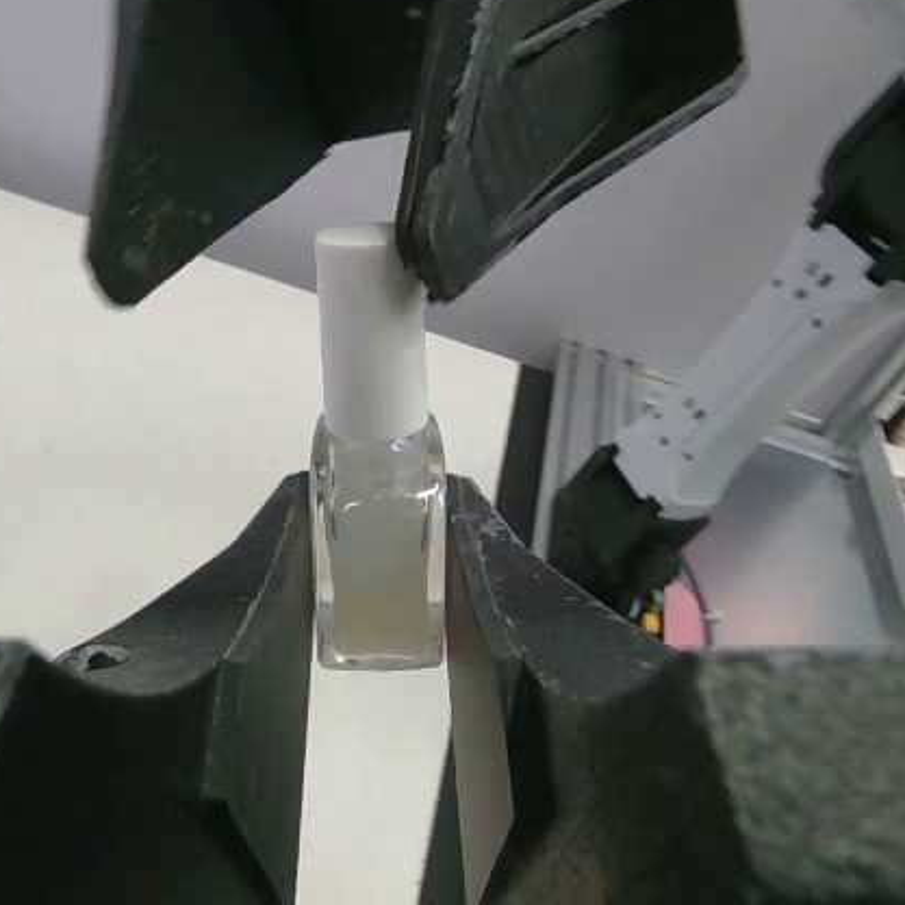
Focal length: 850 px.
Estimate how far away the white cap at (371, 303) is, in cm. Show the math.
Physical size ≈ 3.1 cm
Opposite edges: (367, 225), (379, 440)
Apparent size = √((379 - 367)² + (440 - 225)²) = 215 px
Depth = focal length · physical size / apparent size = 850 · 3.1 / 215 = 12.3 cm
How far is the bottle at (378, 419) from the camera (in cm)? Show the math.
Physical size ≈ 6.8 cm
Opposite edges: (378, 226), (378, 669)
Apparent size = 669 - 226 = 443 px
Depth = focal length · physical size / apparent size = 850 · 6.8 / 443 = 13.0 cm
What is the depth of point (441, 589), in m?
0.128
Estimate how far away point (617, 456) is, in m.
0.553
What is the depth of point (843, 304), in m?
0.443
